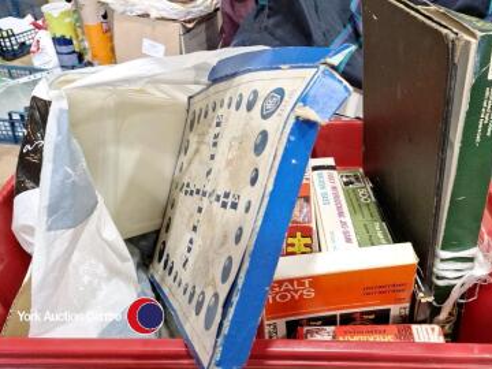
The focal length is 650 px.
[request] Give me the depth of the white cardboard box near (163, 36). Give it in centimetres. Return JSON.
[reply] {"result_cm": 180.1}
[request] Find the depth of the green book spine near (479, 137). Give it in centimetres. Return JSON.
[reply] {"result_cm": 70.1}
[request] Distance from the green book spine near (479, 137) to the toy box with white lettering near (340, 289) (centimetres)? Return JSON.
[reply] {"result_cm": 23.6}
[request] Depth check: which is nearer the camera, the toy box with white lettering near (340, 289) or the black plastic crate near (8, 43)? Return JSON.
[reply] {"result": "toy box with white lettering"}
